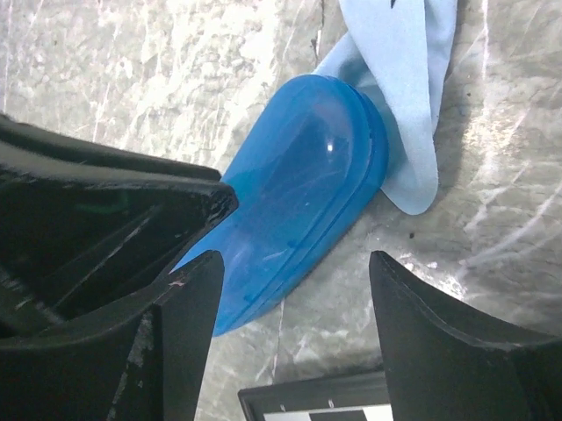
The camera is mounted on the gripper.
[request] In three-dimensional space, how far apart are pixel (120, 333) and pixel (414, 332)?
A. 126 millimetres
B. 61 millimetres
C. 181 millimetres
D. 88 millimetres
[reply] B
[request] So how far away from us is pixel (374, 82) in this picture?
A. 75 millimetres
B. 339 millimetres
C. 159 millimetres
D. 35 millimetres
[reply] C
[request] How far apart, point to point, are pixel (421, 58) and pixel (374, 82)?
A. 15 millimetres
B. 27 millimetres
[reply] B
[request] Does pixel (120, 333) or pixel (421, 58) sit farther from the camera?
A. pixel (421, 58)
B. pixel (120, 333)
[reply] A
